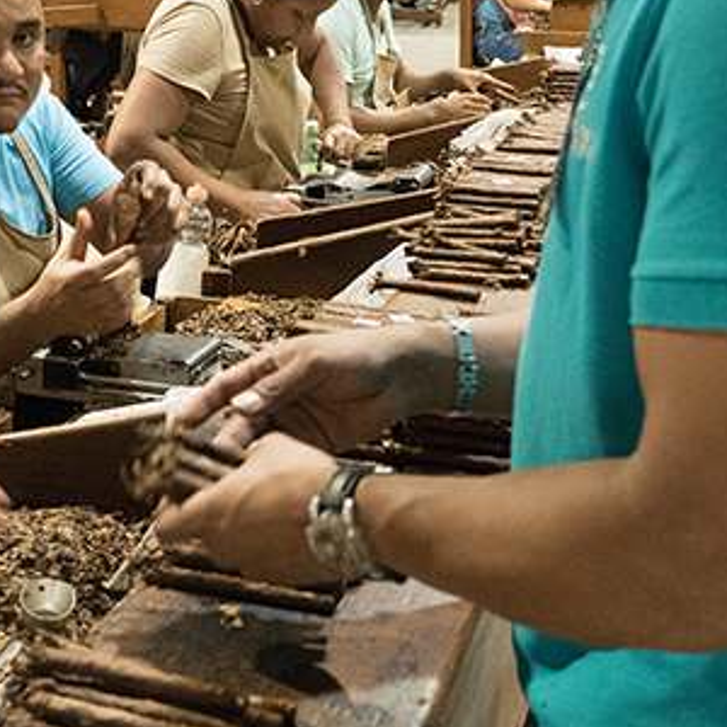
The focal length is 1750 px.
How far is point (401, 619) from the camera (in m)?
1.32
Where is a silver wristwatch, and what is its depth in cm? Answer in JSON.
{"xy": [342, 527], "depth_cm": 101.6}
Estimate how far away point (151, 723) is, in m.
1.14
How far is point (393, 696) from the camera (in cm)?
122.6
